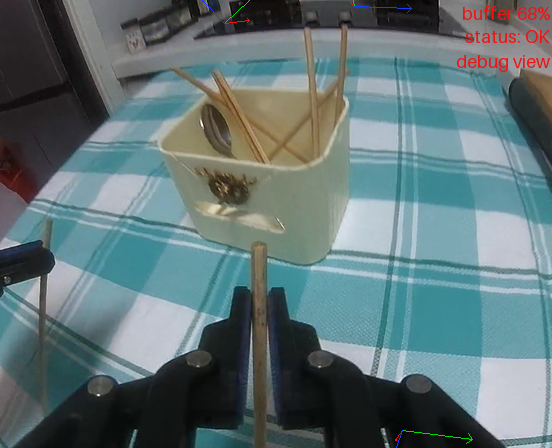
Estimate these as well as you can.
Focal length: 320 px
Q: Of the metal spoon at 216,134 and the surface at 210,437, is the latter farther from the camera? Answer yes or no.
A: No
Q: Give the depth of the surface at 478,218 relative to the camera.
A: 32 centimeters
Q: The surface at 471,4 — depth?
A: 81 centimeters
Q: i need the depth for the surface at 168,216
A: 39 centimeters
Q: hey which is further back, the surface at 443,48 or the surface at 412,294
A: The surface at 443,48
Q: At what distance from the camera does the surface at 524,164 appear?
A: 37 centimeters
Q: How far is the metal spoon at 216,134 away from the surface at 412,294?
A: 26 centimeters
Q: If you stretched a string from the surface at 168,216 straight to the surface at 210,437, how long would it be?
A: 27 centimeters
